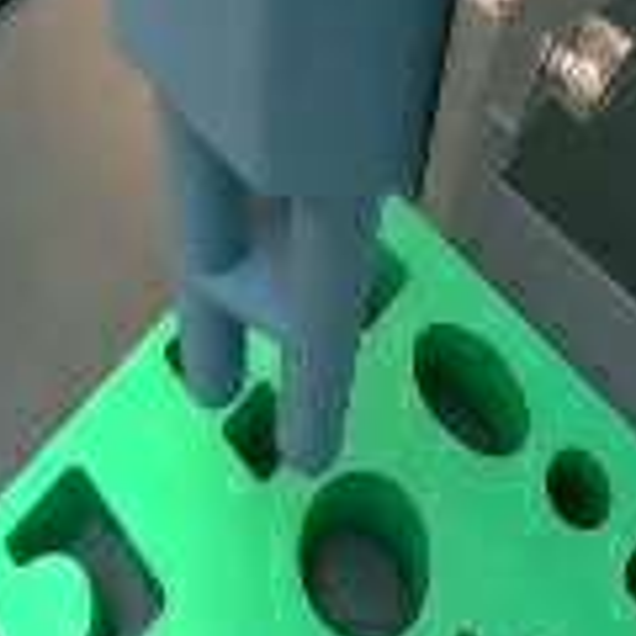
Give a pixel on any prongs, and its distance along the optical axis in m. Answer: (272, 315), 0.204 m
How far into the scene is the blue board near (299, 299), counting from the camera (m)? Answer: I can't spot any blue board.
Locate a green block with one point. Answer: (124, 527)
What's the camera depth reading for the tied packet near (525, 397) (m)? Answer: I don't see the tied packet anywhere in the frame.
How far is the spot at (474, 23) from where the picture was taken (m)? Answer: approx. 0.117 m
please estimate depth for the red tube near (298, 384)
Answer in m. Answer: I can't tell, because I don't see any red tube.
